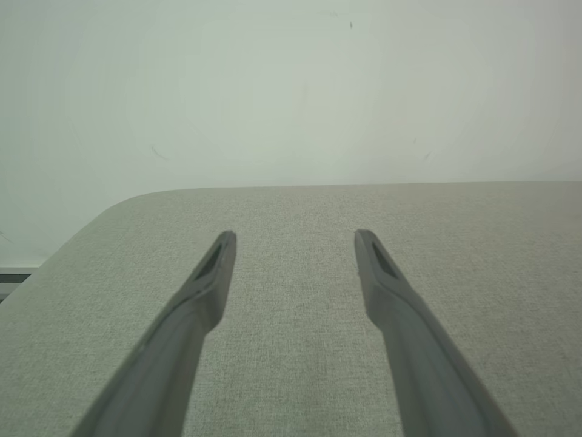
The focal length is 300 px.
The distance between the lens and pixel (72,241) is 39.2 centimeters.
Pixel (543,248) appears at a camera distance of 30.9 centimeters.
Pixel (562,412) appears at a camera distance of 17.5 centimeters.
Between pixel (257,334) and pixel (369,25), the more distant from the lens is pixel (369,25).
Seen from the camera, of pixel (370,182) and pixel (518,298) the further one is pixel (370,182).
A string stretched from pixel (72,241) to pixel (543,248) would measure 57.9 centimeters.
